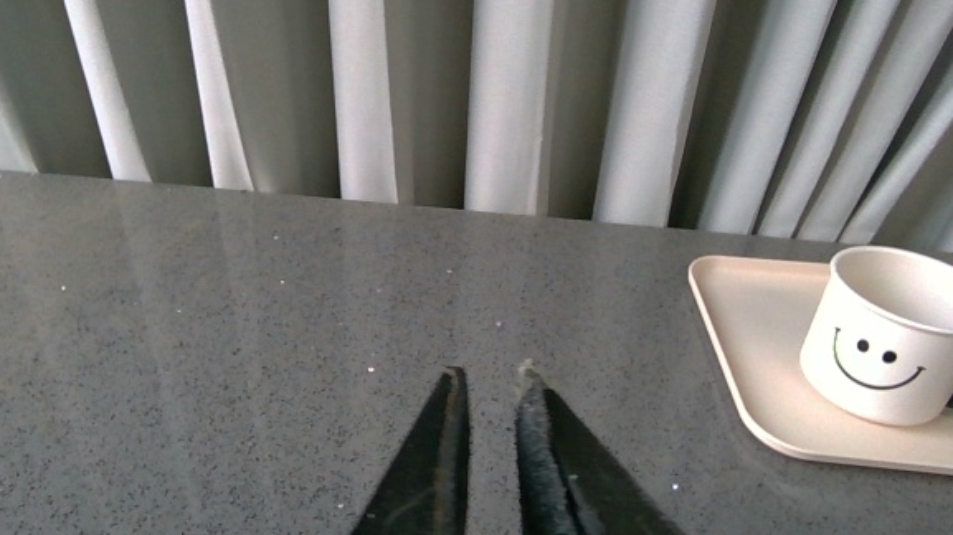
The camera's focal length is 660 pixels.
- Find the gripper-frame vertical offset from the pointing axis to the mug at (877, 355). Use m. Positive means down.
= 0.186
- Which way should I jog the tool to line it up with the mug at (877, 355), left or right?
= right
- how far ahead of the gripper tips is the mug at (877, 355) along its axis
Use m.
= 0.234
